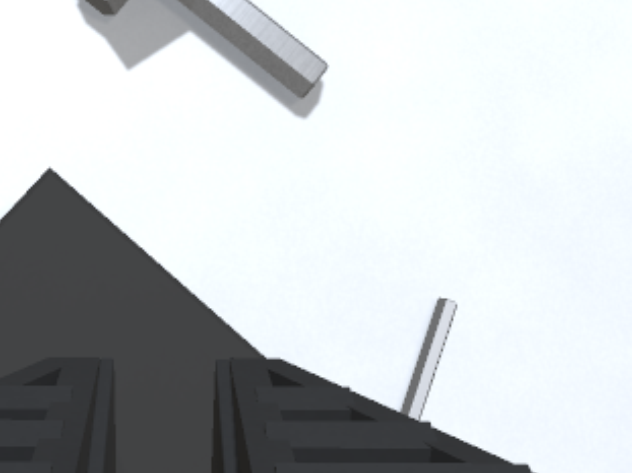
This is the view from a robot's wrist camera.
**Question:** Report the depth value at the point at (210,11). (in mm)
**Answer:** 154 millimeters.

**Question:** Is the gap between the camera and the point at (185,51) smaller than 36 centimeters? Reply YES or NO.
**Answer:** YES.

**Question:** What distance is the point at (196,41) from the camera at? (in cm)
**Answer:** 15.9 centimeters.

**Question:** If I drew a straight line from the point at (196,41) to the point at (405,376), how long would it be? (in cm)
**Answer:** 6.5 centimeters.

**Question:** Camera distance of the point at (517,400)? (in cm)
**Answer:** 16.6 centimeters.

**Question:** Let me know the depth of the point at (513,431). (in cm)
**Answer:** 16.5 centimeters.

